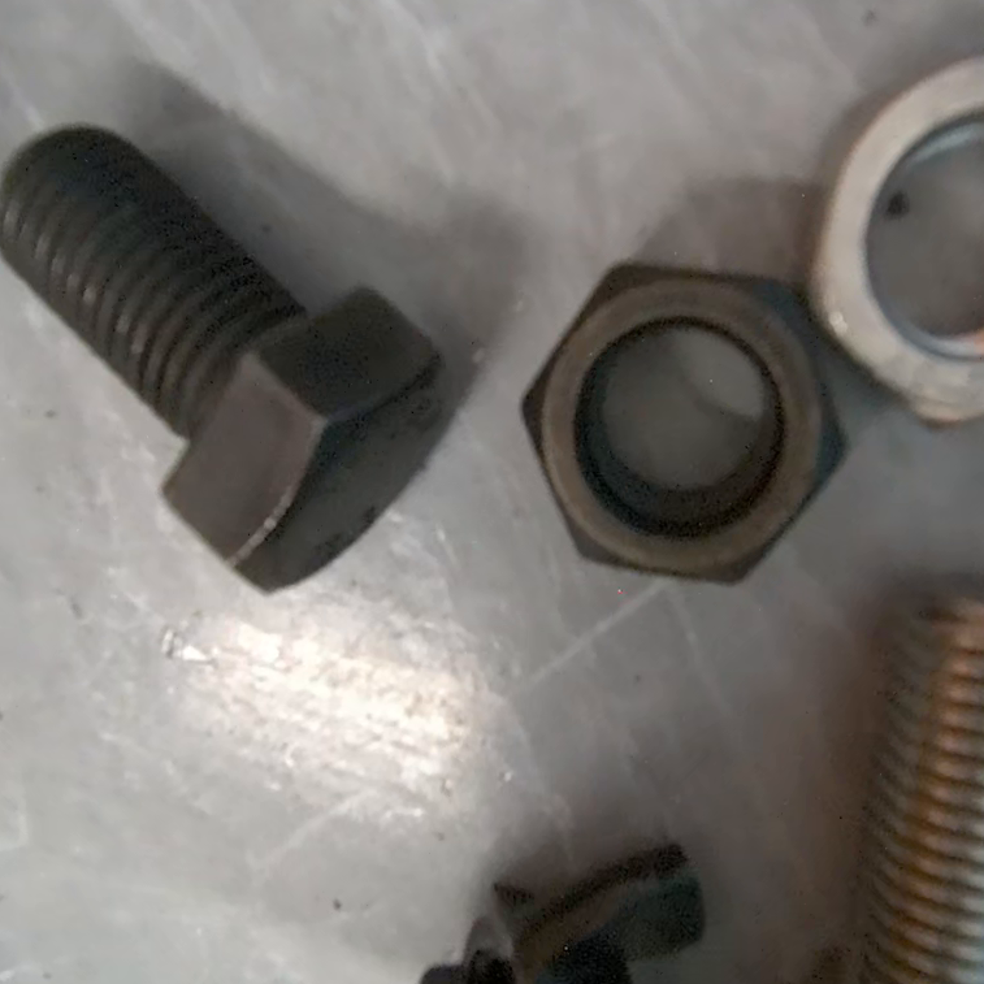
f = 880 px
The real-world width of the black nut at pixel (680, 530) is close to 1.0 inches.
